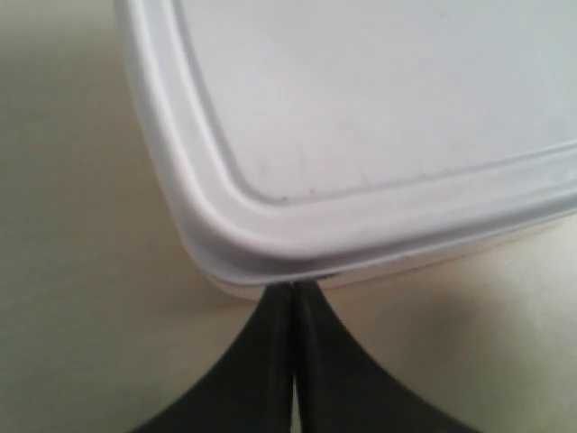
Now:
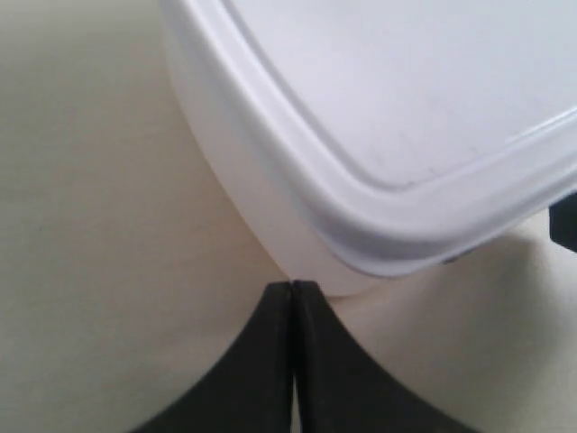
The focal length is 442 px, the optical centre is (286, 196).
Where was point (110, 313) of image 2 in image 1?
[69, 234]
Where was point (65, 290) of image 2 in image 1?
[29, 214]
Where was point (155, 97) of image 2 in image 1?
[115, 46]
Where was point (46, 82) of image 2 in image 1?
[13, 32]
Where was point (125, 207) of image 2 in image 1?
[85, 143]
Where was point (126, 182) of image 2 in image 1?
[86, 122]
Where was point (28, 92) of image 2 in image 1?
out of view
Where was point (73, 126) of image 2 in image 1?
[37, 72]
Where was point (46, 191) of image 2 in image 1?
[12, 129]
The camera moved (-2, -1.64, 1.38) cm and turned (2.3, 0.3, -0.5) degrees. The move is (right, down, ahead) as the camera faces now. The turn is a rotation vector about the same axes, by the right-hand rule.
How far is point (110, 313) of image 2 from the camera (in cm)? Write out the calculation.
Same point in image 1: (69, 234)
Lens distortion: small
Without the rotation = (69, 234) rotated by (-2.3, -0.3, 0.5) degrees = (65, 250)
Parallax in y = 250 - 313 = -63 px
Pixels from centre = 250 - 196 = 54 px
Depth = (focal length * move down - pixels from centre * move ahead) / parallax = (442 * (-1.64) - 54 * 1.38) / (-63) = (-724.88 - 74.52) / (-63) = -799.4 / (-63) = 12.7 cm
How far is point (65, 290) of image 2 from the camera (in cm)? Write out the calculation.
Same point in image 1: (29, 214)
Lens distortion: small
Without the rotation = (29, 214) rotated by (-2.3, -0.3, 0.5) degrees = (25, 230)
Parallax in y = 230 - 290 = -60 px
Pixels from centre = 230 - 196 = 34 px
Depth = (focal length * move down - pixels from centre * move ahead) / parallax = (442 * (-1.64) - 34 * 1.38) / (-60) = (-724.88 - 46.92) / (-60) = -771.8 / (-60) = 12.9 cm
